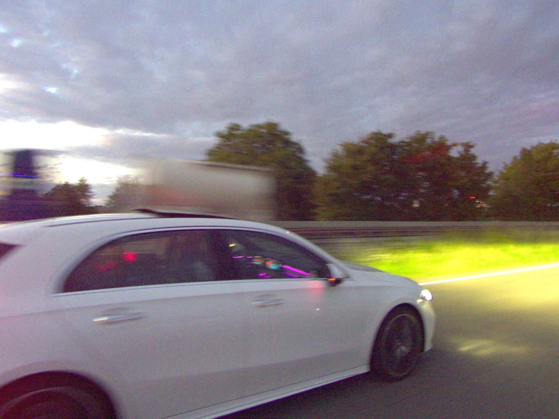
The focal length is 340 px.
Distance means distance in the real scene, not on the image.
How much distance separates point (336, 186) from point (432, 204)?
11386 millimetres

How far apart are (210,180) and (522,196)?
140 feet

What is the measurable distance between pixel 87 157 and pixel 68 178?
96 cm

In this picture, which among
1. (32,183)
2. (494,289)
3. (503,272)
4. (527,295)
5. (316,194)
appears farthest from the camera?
(316,194)

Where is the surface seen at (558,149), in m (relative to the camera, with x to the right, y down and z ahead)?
(35.48, -7.39, 45.87)

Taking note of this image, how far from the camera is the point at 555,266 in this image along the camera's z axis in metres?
10.2

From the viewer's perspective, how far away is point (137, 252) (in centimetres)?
201

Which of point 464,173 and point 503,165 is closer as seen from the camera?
point 464,173

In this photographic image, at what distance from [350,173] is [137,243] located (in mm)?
26362

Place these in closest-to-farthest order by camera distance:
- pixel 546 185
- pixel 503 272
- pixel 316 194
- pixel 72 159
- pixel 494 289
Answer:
pixel 494 289
pixel 503 272
pixel 72 159
pixel 316 194
pixel 546 185

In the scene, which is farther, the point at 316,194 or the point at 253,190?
the point at 316,194

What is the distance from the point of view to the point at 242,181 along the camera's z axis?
15.9 metres

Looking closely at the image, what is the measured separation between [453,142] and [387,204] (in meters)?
9.09

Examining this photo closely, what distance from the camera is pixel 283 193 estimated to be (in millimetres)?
17087

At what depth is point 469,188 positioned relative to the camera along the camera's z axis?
36711 mm

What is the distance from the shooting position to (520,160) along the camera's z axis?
4348cm

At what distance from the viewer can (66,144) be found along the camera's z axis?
1180cm

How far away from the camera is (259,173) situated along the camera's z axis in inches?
658

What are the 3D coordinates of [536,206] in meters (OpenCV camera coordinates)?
(32.72, -0.39, 45.78)

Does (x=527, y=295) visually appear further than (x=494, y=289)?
No

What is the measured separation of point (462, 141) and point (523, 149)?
1071 cm

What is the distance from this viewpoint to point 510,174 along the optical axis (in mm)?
45285

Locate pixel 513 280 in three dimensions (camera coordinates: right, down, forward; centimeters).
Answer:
(523, 154, 800)
